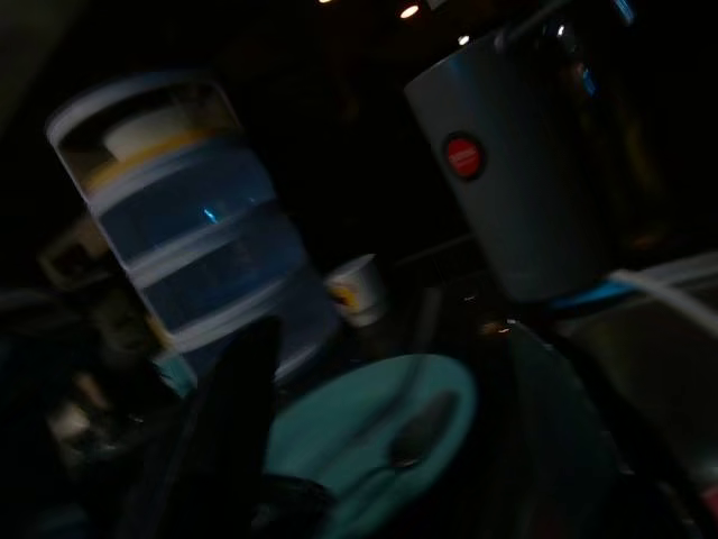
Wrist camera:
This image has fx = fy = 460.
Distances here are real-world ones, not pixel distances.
Between the spot at pixel (238, 305) and the spot at pixel (568, 26), the distance is 18.1 inches.
As far as I can tell, the spot at pixel (568, 26) is 16.1 inches from the camera.
The spot at pixel (168, 322) and the spot at pixel (248, 238) sit about 5.8 inches from each other.
distance from the spot at pixel (484, 101) to the spot at pixel (273, 219) is roughly 12.5 inches
The scene depth at the spot at pixel (546, 290) is 16.8 inches.
